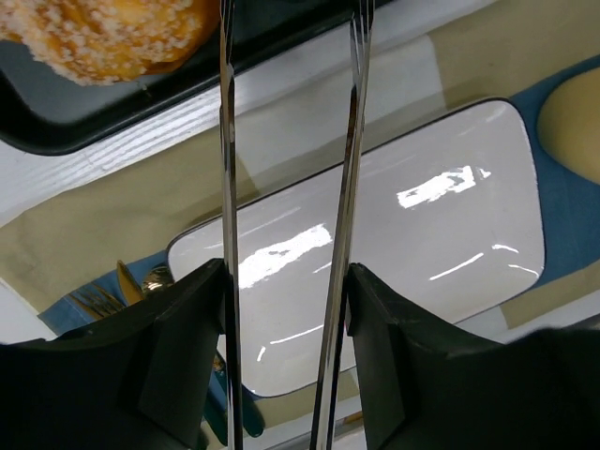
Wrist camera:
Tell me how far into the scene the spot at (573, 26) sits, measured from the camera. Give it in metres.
0.233 metres.
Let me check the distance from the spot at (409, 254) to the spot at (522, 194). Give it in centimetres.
8.7 centimetres.
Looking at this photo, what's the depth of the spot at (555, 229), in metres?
0.289 metres.
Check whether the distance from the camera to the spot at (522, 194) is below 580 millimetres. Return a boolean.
True
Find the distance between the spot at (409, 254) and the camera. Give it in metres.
0.271 metres.
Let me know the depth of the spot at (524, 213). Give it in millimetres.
259 millimetres.
